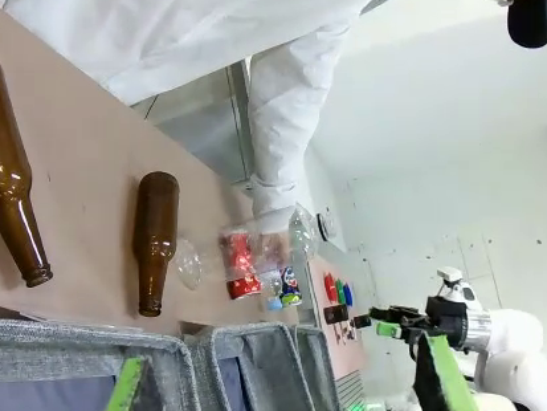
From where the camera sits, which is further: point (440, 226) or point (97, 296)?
point (440, 226)

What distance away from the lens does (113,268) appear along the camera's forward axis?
52.0 cm

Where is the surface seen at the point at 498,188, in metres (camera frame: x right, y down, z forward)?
(1.647, -0.136, 3.247)

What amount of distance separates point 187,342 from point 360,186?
313.1cm

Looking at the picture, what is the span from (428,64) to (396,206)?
145.8cm

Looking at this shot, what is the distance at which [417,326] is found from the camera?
81.4 centimetres

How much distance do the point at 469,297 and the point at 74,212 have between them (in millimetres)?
698

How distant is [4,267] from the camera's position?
36.2 cm

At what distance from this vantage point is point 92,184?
0.527m

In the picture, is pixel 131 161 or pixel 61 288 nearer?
pixel 61 288

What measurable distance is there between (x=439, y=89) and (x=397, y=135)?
53.2 cm

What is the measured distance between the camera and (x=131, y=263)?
55.9 centimetres

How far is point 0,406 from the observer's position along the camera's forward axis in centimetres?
30.5

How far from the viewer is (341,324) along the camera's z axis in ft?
7.444

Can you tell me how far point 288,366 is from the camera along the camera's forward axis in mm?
769

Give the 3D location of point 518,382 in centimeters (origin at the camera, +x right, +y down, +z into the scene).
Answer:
(43.2, 30.5, 72.4)

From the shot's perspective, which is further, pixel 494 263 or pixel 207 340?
pixel 494 263

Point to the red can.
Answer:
[237, 267]
